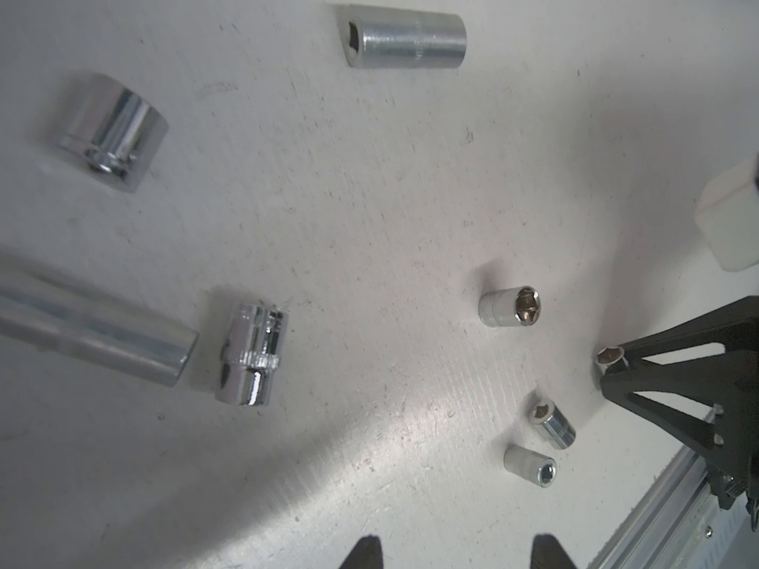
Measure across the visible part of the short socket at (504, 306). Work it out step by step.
Real size ≈ 2.7 cm
Endpoints: (478, 308), (540, 305)
Apparent size = √((540 − 478)² + (308 − 305)²) = 62 px
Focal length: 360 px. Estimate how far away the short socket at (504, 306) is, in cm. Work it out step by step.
Distance = focal length × real size / apparent size = 360 × 2.7 / 62 = 15.7 cm
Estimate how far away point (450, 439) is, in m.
0.164
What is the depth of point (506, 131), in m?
0.174
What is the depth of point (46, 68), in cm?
9.1
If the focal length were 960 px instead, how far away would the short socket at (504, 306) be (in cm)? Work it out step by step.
Distance = focal length × real size / apparent size = 960 × 2.7 / 62 = 41.8 cm
